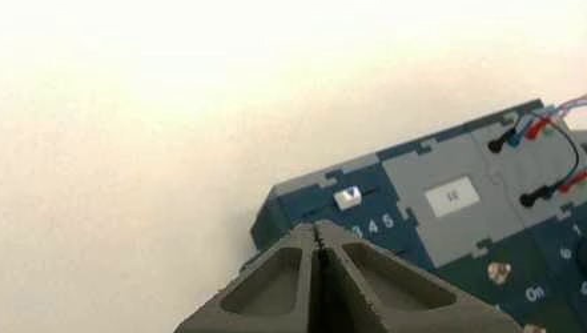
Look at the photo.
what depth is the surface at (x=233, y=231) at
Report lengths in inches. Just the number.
20.9
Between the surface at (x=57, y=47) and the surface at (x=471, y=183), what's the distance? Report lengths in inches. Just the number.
16.4
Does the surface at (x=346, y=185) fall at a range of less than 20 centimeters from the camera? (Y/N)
N
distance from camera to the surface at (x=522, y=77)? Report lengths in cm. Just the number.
69.8
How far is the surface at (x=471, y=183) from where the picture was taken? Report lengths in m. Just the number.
0.513
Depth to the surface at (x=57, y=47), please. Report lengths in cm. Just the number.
56.2
